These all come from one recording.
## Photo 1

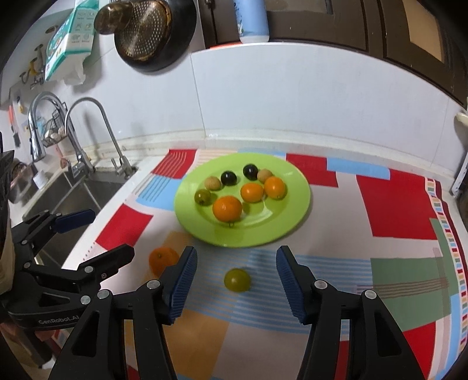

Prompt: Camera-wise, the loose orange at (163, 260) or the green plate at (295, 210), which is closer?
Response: the loose orange

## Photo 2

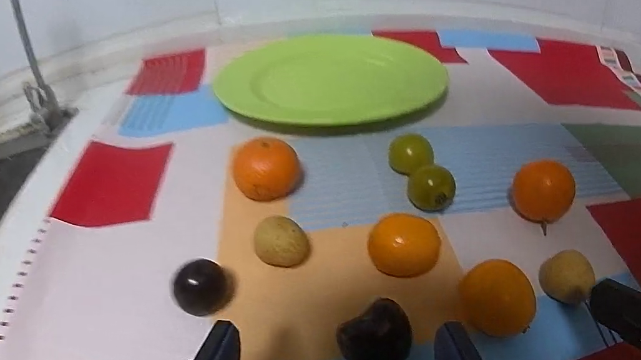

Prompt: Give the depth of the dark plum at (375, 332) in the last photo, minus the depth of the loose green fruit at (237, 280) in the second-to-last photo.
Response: -3.4 cm

